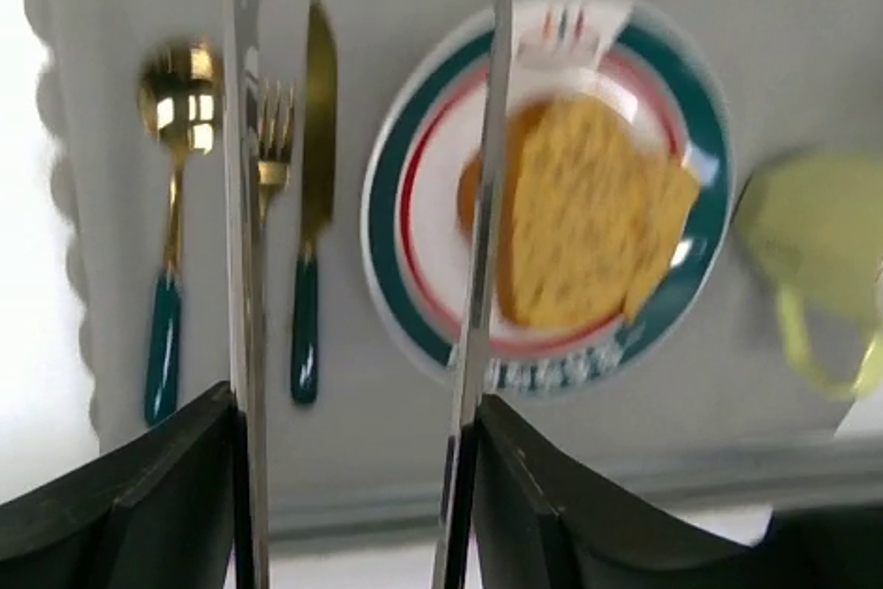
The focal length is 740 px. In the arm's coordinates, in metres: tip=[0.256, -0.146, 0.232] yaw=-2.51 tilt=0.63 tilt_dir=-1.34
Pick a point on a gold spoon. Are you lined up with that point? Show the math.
Gold spoon: pixel (182, 74)
Spot straight below the gripper: (250, 223)
Gap right in the picture ≈ -0.026 m
Gap up in the picture ≈ 0.066 m
Picture right, in the arm's axes = (cos(yaw), sin(yaw)) = (cos(-2.51), sin(-2.51)) = (-0.807, -0.590)
Picture up, in the arm's axes = (-sin(yaw), cos(yaw)) = (0.590, -0.807)
Move = gap right × picture right + gap up × picture up = -0.026 × (-0.807, -0.590) + 0.066 × (0.590, -0.807) = (0.060, -0.038) m
Target = tip + move = (0.256, -0.146) + (0.060, -0.038) = (0.316, -0.184) m
Length of the move = √(0.060² + (-0.038)²) = 0.071 m
Lined up (within 0.02 m)? 0.071 ≥ 0.02, so no
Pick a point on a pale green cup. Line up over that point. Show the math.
Pale green cup: pixel (868, 239)
Spot straight below the gripper: (250, 223)
Gap right in the picture ≈ 0.258 m
Gap up in the picture ≈ -0.002 m
Picture right, in the arm's axes = (cos(yaw), sin(yaw)) = (cos(-2.51), sin(-2.51)) = (-0.807, -0.590)
Picture up, in the arm's axes = (-sin(yaw), cos(yaw)) = (0.590, -0.807)
Move = gap right × picture right + gap up × picture up = 0.258 × (-0.807, -0.590) + (-0.002) × (0.590, -0.807) = (-0.209, -0.151) m
Target = tip + move = (0.256, -0.146) + (-0.209, -0.151) = (0.047, -0.297) m
Length of the move = √((-0.209)² + (-0.151)²) = 0.258 m
Lined up before the move (within 0.02 m)? 0.258 ≥ 0.02, so no
